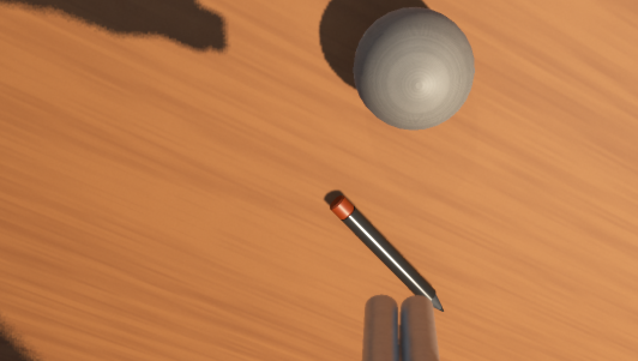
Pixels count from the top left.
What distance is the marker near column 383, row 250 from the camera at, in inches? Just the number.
11.8
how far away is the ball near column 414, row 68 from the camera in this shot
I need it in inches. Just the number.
8.1
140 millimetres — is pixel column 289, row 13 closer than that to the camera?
No
